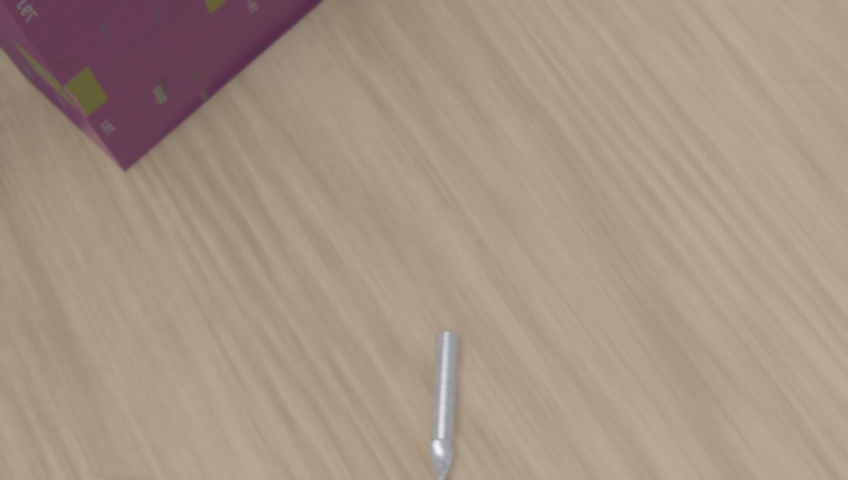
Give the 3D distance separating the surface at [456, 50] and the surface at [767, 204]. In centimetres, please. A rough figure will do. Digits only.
13
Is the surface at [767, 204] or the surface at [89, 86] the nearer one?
surface at [89, 86]
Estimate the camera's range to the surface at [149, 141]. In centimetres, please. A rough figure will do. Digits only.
31
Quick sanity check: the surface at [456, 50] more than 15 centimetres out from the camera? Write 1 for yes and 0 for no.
1
